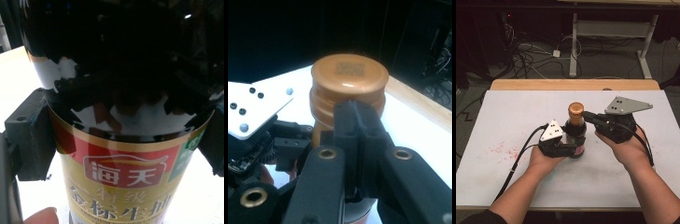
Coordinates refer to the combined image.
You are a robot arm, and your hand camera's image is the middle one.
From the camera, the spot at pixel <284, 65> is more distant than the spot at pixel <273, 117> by 913 millimetres.
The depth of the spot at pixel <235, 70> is 914 millimetres.
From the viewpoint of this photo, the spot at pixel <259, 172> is 181 millimetres away.
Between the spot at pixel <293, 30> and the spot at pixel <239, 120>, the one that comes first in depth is the spot at pixel <239, 120>.
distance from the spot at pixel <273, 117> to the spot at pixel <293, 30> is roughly 939 millimetres
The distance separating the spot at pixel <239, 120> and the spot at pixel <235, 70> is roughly 881 millimetres.
